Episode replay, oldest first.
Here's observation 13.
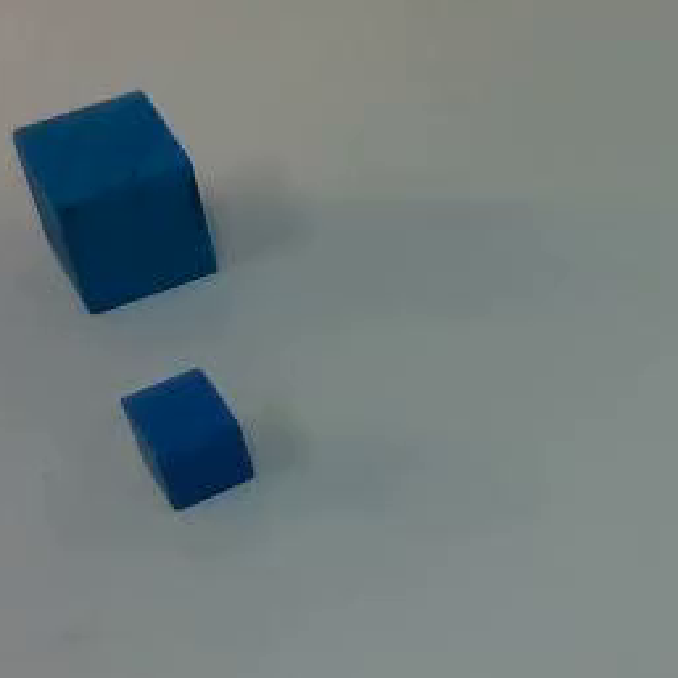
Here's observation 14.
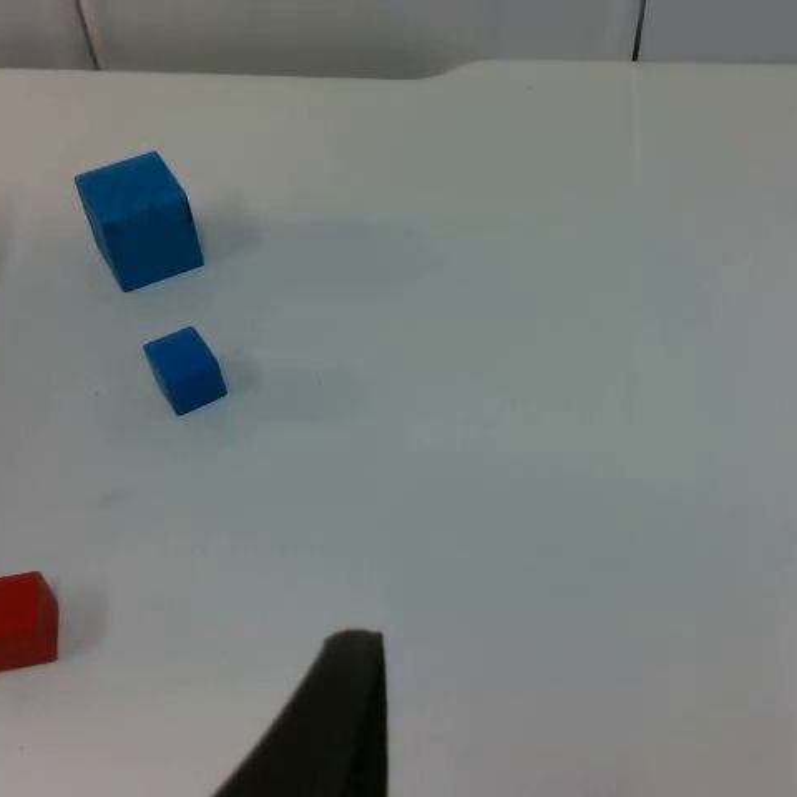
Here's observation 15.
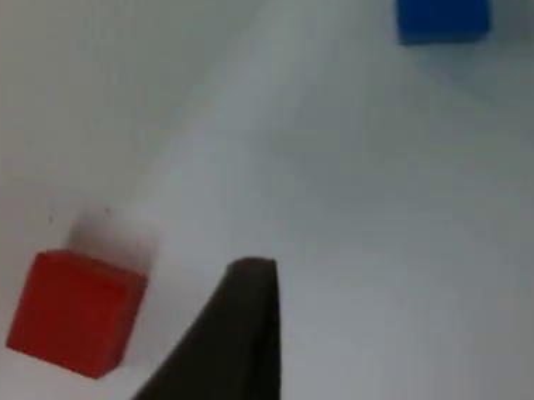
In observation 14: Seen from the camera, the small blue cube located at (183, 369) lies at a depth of 50.7 cm.
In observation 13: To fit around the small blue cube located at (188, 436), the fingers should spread 3.2 cm.
